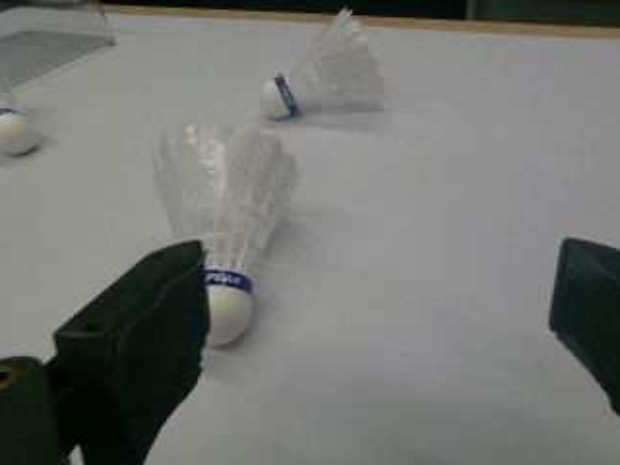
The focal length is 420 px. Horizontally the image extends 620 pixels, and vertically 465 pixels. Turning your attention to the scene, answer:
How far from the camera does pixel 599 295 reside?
76 millimetres

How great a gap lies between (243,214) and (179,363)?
0.296ft

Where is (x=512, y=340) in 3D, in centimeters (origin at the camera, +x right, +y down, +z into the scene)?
(7.4, 3.9, 14.8)

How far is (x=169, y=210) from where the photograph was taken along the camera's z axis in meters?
0.172

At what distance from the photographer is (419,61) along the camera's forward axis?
1.129 ft

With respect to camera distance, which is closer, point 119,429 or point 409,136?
point 119,429

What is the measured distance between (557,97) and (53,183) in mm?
329

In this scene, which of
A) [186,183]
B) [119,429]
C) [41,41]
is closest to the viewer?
[119,429]

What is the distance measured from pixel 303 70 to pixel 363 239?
13.4 cm

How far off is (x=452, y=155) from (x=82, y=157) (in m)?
0.232

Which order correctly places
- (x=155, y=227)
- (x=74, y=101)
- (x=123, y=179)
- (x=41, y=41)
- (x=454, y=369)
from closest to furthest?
(x=454, y=369), (x=155, y=227), (x=123, y=179), (x=74, y=101), (x=41, y=41)

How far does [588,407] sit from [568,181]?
12.6 cm

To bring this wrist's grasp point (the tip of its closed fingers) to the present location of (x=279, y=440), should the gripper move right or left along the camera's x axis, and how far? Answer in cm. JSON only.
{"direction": "left", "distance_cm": 2.7}

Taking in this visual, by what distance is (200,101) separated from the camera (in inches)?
12.84

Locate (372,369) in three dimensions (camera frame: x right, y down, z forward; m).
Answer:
(0.022, 0.048, 0.148)

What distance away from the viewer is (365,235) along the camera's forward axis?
0.198 m

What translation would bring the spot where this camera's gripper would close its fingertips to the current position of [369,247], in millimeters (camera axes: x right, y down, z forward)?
(9, 0, 81)

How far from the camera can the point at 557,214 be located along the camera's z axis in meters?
0.193

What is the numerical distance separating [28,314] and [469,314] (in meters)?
0.182

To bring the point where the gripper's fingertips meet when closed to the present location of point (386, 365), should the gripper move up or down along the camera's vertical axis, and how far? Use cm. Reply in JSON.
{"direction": "down", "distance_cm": 4.1}

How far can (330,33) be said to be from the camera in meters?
0.266

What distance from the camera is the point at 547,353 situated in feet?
0.468

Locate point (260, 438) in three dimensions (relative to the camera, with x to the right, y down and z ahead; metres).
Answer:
(-0.015, 0.066, 0.135)

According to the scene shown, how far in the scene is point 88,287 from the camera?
19.4 centimetres

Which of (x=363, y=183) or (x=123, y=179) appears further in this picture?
(x=123, y=179)

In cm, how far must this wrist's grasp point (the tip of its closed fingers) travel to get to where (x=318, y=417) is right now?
6.2

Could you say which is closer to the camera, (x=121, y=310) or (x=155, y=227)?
(x=121, y=310)
